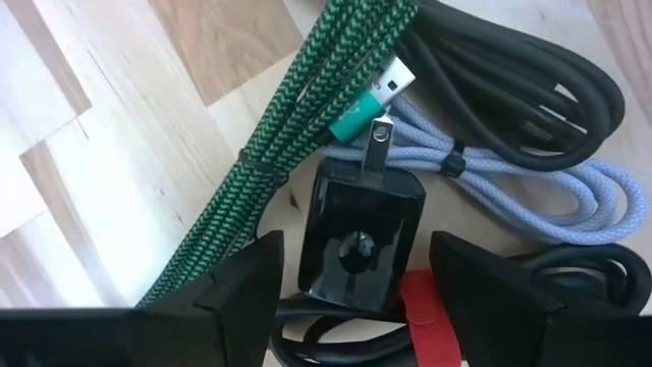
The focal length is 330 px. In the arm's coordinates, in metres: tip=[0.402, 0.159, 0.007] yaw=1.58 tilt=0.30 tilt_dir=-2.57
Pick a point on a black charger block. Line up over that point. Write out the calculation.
Black charger block: pixel (359, 240)
Spot straight below the gripper: (359, 242)
Offset right in the image ≈ 0.001 m
Offset up in the image ≈ 0.005 m
Image right, in the arm's axes = (cos(yaw), sin(yaw)) = (cos(1.58), sin(1.58)) = (-0.009, 1.000)
Image up, in the arm's axes = (-sin(yaw), cos(yaw)) = (-1.000, -0.009)
Move = offset right * image right + offset up * image up = 0.001 * (-0.009, 1.000) + 0.005 * (-1.000, -0.009) = (-0.005, 0.001) m
Goal = tip + move = (0.402, 0.159) + (-0.005, 0.001) = (0.397, 0.160) m
Distance to move = sqrt((-0.005)^2 + 0.001^2) = 0.005 m
Lined up to begin with (within 0.02 m)? 0.005 < 0.02, so yes
